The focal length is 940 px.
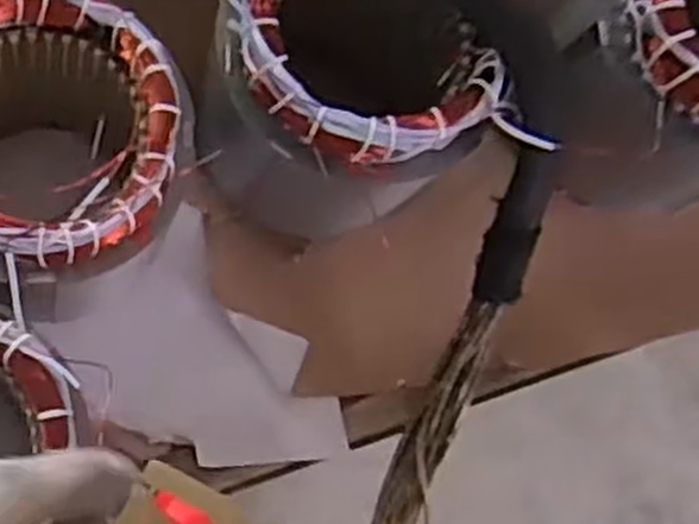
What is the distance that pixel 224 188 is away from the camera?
1.925 feet

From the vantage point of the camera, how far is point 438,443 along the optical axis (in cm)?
59.5

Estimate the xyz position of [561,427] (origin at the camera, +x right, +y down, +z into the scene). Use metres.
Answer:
(0.329, 0.276, 1.680)

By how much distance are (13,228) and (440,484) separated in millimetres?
1195

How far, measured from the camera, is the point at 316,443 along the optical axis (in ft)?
1.95

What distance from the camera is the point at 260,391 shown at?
0.59 metres

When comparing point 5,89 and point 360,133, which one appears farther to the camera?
point 5,89

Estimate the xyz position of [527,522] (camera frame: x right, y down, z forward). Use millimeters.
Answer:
(270, 419, 1606)

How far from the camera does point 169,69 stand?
0.47 metres

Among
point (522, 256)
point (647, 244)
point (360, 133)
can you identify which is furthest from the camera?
point (647, 244)

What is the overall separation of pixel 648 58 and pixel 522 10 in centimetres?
8.7

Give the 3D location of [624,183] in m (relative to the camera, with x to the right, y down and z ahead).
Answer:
(0.159, -0.045, 0.657)

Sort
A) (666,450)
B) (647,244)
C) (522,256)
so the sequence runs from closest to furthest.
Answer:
1. (522,256)
2. (647,244)
3. (666,450)

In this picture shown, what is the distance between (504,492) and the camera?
5.224 ft

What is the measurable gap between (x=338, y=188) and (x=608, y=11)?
6.77 inches

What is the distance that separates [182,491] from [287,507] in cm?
98.5

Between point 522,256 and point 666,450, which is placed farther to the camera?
point 666,450

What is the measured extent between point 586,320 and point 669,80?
180 millimetres

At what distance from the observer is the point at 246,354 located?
595 mm

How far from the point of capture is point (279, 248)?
2.067 ft

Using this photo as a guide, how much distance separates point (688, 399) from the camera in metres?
1.78

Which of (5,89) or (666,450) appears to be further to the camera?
(666,450)

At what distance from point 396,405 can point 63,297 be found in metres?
0.23
